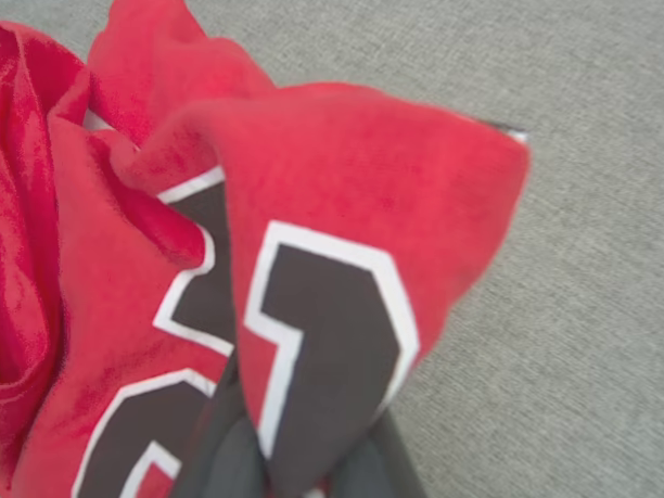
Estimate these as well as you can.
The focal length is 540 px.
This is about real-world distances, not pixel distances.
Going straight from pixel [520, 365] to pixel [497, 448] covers 2.7 centimeters.
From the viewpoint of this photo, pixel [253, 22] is 22.1 centimeters away.
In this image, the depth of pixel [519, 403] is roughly 17.1 centimeters.
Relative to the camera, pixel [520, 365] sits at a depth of 17.5 centimeters.
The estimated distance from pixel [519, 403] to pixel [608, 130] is 10.3 centimeters.
